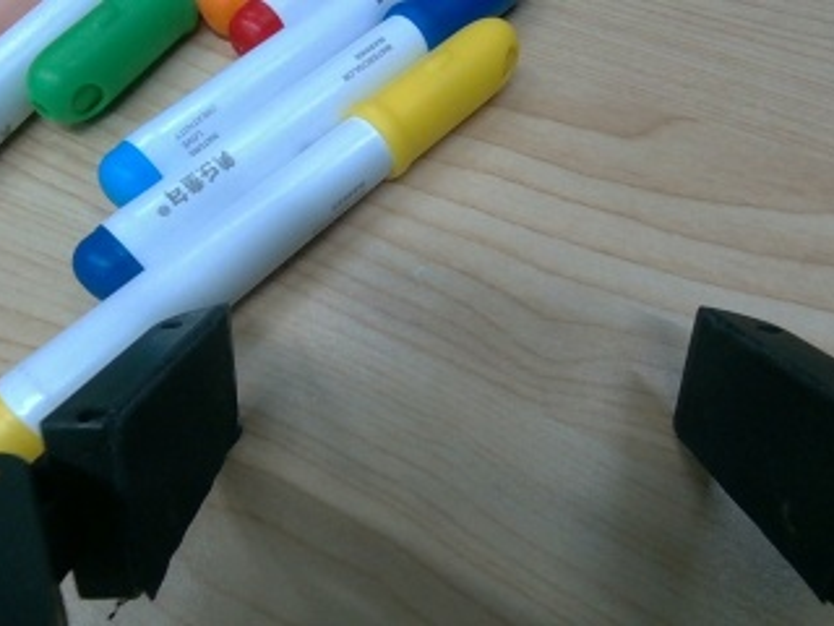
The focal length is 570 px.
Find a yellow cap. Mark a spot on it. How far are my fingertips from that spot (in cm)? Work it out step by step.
Where the fingertips would meet: pixel (445, 345), depth ~ 11.2 cm
Yellow cap: pixel (431, 97), depth ~ 12.1 cm
Ahead = object depth - fingertip depth = 12.1 - 11.2 = 0.9 cm
Right of the fingertips ~ -0.2 cm
Down from the fingertips ~ -5.2 cm
Straight-line distance = sqrt(ahead**2 + right**2 + down**2) = sqrt(0.9**2 + (-0.2)**2 + (-5.2)**2) = 5.3 cm
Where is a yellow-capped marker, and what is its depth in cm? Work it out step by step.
Position in the image: (248, 236)
Opposite edges: (217, 211), (267, 275)
Size in the image = sqrt((267 - 217)**2 + (275 - 211)**2) = 81 px
True size ~ 1.5 cm
Depth = focal length * true size / size in the image = 570 * 1.5 / 81 = 10.6 cm
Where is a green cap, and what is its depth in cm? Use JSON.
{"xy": [115, 43], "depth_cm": 13.1}
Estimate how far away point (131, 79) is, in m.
0.137
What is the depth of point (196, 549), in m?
0.093
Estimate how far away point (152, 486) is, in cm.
6.6
